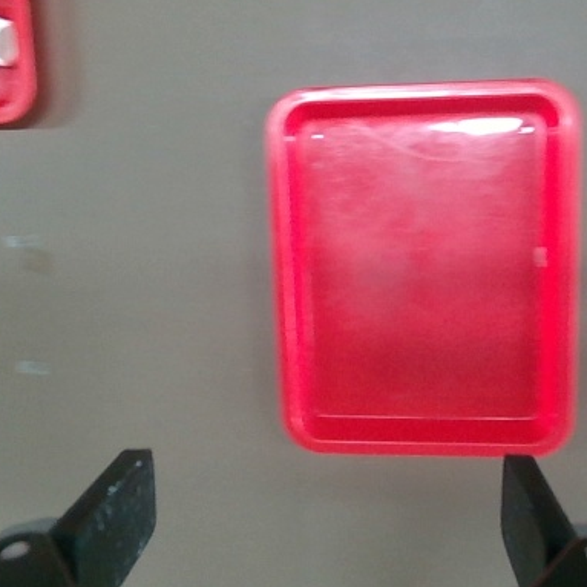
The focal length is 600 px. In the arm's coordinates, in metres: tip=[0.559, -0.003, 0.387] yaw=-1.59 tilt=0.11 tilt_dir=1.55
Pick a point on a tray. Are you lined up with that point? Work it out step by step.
Tray: at (425, 201)
Going straight down, the gripper lands at: (403, 266)
Offset right in the image ≈ 0.020 m
Offset up in the image ≈ 0.059 m
Image right, in the arm's axes = (cos(yaw), sin(yaw)) = (cos(-1.59), sin(-1.59)) = (-0.019, -1.000)
Image up, in the arm's axes = (-sin(yaw), cos(yaw)) = (1.000, -0.019)
Move = offset right × image right + offset up × image up = 0.020 × (-0.019, -1.000) + 0.059 × (1.000, -0.019) = (0.059, -0.021) m
Target = tip + move = (0.559, -0.003) + (0.059, -0.021) = (0.618, -0.024) m
Distance to move = √(0.059² + (-0.021)²) = 0.063 m
Lined up (within 0.02 m)? 0.063 ≥ 0.02, so no
